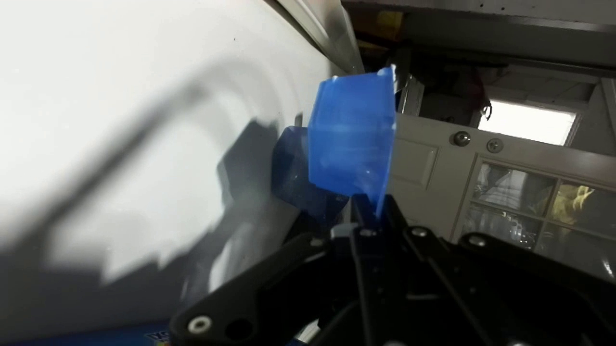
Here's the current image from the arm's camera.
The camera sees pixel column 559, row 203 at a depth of 1.610 metres.
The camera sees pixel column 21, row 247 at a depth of 0.157 metres.
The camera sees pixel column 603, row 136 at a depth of 2.864 metres.
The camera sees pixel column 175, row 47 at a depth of 0.205 metres.
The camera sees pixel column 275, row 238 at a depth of 0.397 metres.
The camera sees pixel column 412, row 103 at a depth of 2.638 metres.
